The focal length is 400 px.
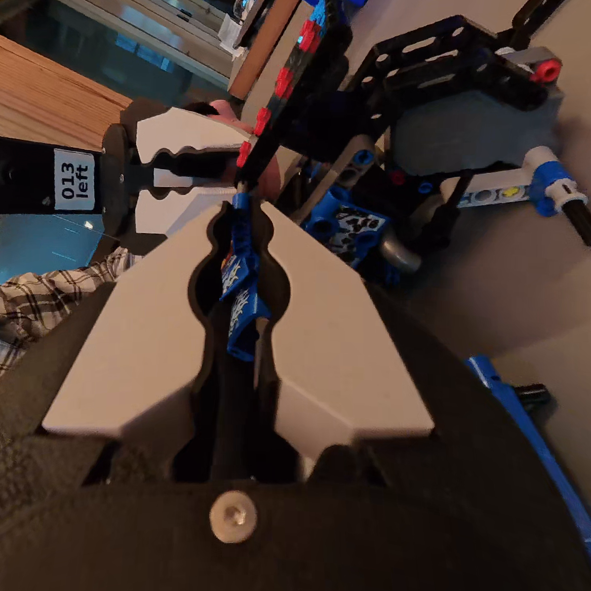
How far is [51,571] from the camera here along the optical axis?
4.6cm

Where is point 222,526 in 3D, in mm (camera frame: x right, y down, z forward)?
(-10, 28, 53)

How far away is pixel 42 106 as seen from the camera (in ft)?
1.85

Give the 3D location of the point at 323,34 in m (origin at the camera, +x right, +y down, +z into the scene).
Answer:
(0.007, -0.073, 0.102)

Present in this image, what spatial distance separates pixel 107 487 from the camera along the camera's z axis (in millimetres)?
53

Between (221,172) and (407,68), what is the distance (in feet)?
0.44

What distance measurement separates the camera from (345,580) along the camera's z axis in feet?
0.17

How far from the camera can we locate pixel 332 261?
4.07 inches

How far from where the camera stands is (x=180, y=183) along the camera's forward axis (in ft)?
0.76

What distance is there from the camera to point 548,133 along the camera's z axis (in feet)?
0.41

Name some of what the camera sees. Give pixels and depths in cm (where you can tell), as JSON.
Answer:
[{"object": "blue beam", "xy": [567, 492]}, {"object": "plate", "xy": [299, 86], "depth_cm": 11.2}]

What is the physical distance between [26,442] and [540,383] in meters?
0.12

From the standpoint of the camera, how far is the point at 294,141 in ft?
0.41
